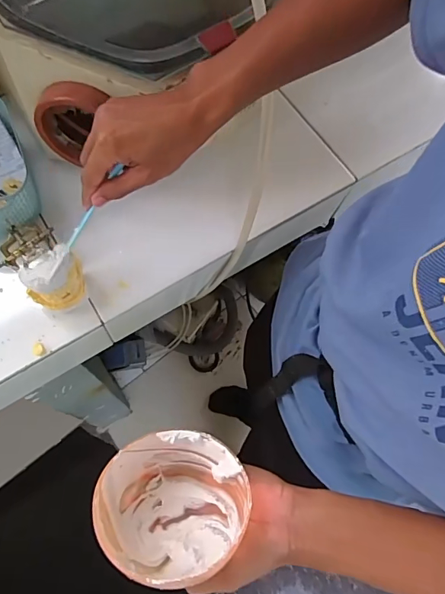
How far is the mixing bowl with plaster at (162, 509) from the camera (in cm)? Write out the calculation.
Endpoints: (91, 505), (252, 505)
True size: about 13.8 cm
Size in pixels = 252 - 91 = 161 px
Focal length: about 430 px
Distance from the camera = focal length * true size / size in pixels = 430 * 13.8 / 161 = 36.9 cm
